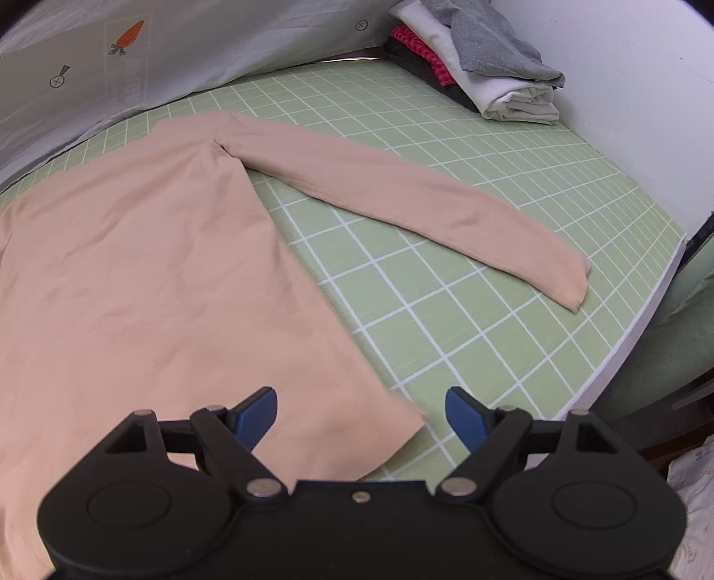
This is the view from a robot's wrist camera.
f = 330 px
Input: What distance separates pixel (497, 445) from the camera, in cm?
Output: 7.0 cm.
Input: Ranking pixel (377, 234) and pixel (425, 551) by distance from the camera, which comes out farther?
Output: Pixel (377, 234).
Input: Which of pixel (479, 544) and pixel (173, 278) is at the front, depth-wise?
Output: Pixel (479, 544).
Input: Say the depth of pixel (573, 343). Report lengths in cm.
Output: 23.8 cm.
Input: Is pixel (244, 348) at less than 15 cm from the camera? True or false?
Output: False.
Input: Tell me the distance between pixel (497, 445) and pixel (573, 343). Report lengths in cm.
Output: 22.1 cm.
